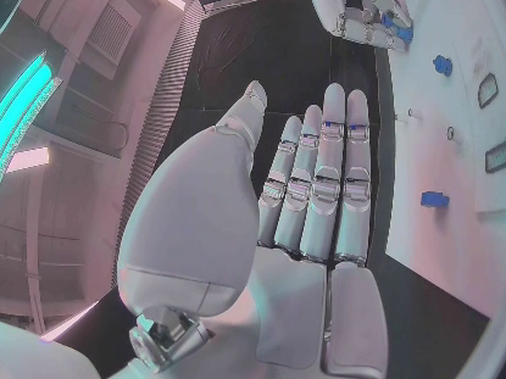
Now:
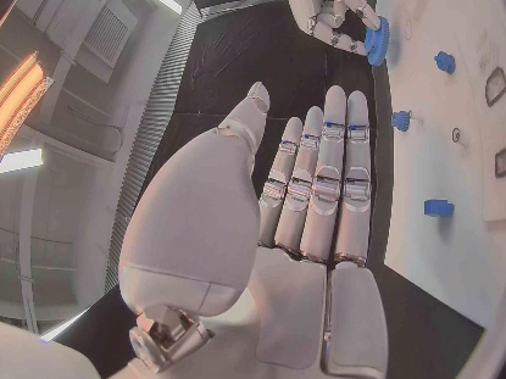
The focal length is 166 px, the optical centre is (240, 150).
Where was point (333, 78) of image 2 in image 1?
[337, 74]
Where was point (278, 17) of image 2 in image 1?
[282, 13]
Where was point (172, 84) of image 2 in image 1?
[176, 81]
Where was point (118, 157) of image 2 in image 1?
[124, 154]
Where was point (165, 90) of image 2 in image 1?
[169, 87]
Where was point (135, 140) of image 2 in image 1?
[141, 137]
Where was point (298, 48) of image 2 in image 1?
[302, 43]
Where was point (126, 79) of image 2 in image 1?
[130, 76]
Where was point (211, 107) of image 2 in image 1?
[216, 103]
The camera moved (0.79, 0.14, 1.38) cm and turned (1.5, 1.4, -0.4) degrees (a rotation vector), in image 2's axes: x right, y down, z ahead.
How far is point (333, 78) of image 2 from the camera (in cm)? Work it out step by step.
Same point in image 1: (337, 74)
Lens distortion: too large to triangulate
Depth ≈ 66.9 cm
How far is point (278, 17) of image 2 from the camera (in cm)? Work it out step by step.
Same point in image 1: (282, 13)
Lens distortion: too large to triangulate
Depth ≈ 94.1 cm
